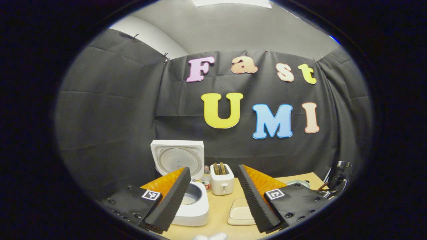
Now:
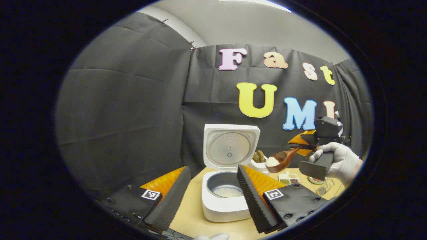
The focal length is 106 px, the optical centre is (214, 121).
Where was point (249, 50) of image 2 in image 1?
[218, 57]
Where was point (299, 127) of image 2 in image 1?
[272, 135]
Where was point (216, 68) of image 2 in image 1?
[184, 80]
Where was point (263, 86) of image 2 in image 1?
[228, 95]
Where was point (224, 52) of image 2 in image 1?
[193, 62]
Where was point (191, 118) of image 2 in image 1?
[162, 131]
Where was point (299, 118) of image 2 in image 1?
[271, 125]
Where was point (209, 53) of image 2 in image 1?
[180, 65]
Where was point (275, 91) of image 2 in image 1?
[241, 99]
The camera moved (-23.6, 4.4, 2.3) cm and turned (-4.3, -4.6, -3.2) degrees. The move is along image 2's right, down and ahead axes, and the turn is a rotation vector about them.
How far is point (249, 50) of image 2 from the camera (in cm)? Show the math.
In image 1: (218, 57)
Lens distortion: too large to triangulate
Depth by eye ≈ 90.7 cm
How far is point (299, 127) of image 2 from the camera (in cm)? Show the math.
In image 1: (272, 135)
Lens distortion: too large to triangulate
Depth by eye ≈ 76.9 cm
